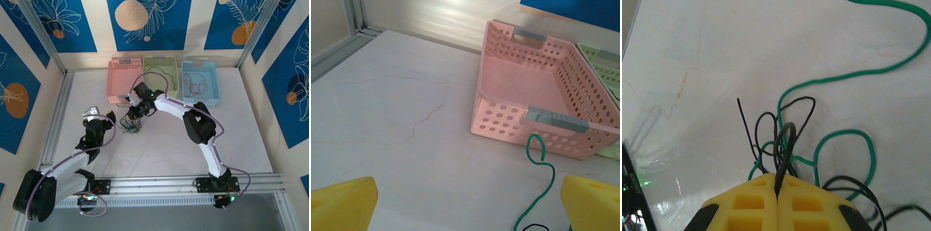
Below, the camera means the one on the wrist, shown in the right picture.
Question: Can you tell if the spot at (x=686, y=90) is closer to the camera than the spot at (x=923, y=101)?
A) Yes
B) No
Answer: B

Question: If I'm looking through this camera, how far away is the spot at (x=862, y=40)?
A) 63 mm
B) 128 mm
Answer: B

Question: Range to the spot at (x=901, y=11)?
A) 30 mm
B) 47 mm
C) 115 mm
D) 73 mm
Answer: C

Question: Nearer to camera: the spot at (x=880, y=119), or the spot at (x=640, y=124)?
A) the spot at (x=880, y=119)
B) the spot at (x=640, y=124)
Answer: A

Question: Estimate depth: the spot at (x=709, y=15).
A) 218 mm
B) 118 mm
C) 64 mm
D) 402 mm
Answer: A

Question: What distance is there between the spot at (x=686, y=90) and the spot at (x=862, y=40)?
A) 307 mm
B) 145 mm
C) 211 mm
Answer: C

